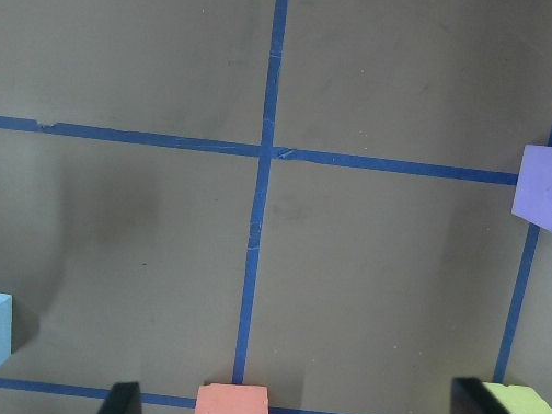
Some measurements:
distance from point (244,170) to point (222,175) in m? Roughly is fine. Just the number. 0.02
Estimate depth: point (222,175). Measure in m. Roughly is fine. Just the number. 0.43
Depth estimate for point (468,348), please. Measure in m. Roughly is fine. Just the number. 0.47
